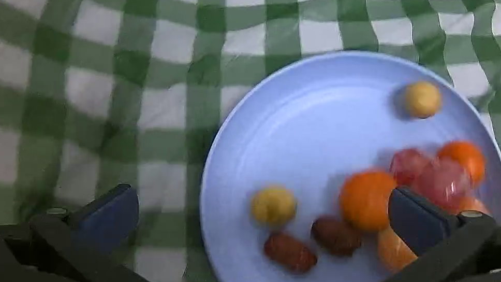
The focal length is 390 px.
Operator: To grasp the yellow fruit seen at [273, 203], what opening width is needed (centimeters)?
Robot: 2.7 cm.
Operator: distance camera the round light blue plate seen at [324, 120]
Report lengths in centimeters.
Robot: 26.2 cm.
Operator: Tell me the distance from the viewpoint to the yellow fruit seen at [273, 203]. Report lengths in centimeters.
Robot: 22.2 cm.
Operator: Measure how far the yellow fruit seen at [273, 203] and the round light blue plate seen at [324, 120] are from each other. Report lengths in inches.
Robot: 2.8 in.
